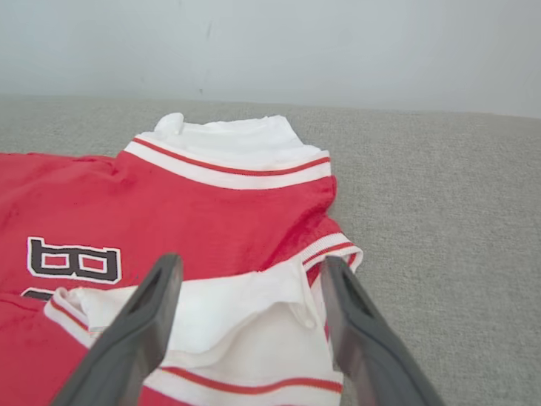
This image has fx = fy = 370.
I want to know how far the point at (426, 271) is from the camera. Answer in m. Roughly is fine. 0.22m.
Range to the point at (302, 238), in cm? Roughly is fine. 22cm.
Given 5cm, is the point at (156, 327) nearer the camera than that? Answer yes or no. No.
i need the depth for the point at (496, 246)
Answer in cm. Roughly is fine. 24cm.
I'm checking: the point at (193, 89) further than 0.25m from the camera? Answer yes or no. Yes.
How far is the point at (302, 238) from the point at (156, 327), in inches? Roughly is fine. 6in.
